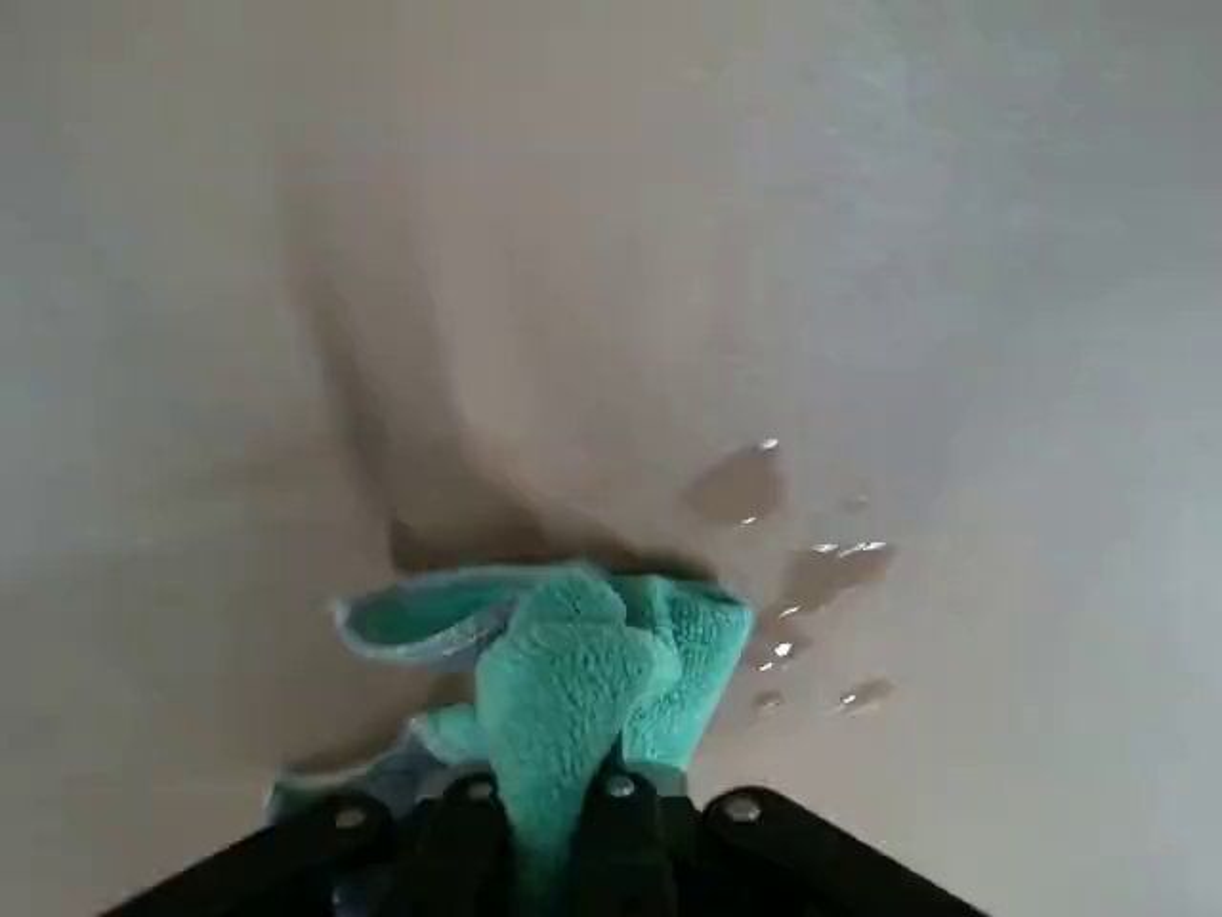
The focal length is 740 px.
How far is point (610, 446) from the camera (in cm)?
15.8
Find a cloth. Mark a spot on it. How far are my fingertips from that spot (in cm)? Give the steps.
Where the fingertips would meet: pixel (573, 720), depth ≈ 15.6 cm
Cloth: pixel (592, 658), depth ≈ 12.6 cm
Forward = object depth − fingertip depth = 12.6 − 15.6 = -3.0 cm
Right of the fingertips ≈ 0.5 cm
Down from the fingertips ≈ -2.1 cm
Total distance = √(forward² + right² + down²) = √((-3.0)² + 0.5² + (-2.1)²) = 3.7 cm
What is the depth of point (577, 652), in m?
0.127
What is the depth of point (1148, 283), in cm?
15.9
